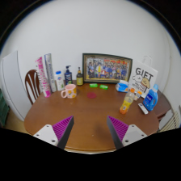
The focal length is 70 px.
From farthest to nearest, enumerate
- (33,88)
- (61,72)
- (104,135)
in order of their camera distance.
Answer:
(33,88)
(61,72)
(104,135)

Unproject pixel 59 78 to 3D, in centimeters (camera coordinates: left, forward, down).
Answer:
(30.3, 62.5, -11.7)

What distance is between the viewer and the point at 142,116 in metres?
0.433

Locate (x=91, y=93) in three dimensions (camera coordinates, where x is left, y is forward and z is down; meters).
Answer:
(-0.007, 0.686, 0.031)

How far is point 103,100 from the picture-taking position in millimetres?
601

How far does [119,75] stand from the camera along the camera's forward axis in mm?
818

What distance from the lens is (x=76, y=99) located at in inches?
23.67

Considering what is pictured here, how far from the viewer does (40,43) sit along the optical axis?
599 millimetres

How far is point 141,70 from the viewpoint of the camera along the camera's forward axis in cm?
57.2

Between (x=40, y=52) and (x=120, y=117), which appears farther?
(x=40, y=52)

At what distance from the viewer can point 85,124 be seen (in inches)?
16.07

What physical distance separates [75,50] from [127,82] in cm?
69.8

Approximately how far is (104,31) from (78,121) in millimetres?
952

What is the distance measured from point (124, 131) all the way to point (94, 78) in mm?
776

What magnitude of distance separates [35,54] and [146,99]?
1.479m

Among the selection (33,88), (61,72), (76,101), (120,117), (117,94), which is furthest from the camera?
(33,88)

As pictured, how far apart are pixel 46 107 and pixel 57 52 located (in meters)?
0.664

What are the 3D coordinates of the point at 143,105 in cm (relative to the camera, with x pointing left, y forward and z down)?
(-52.0, 54.1, 15.2)

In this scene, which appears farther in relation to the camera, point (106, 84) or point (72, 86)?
point (106, 84)

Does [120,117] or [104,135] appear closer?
[104,135]

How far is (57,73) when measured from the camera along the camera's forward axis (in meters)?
0.598

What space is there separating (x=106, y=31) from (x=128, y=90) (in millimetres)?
735

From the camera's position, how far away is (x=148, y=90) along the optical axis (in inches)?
22.21
